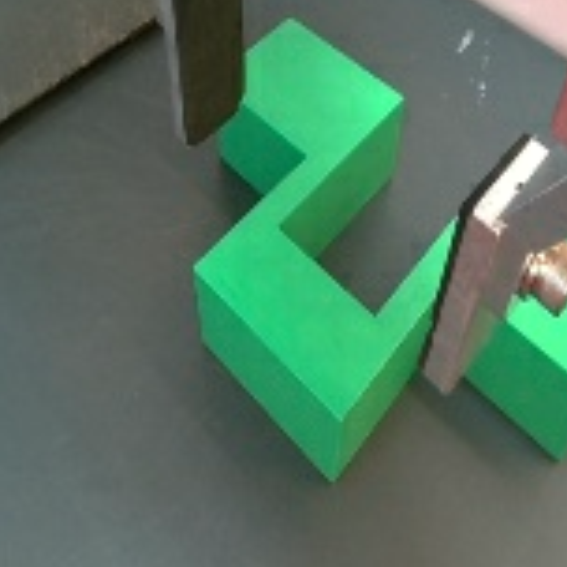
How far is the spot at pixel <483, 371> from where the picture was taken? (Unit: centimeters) 19.3 centimeters.
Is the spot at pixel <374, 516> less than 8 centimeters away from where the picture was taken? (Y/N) N.
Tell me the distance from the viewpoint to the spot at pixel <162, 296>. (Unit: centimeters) 21.6 centimeters.
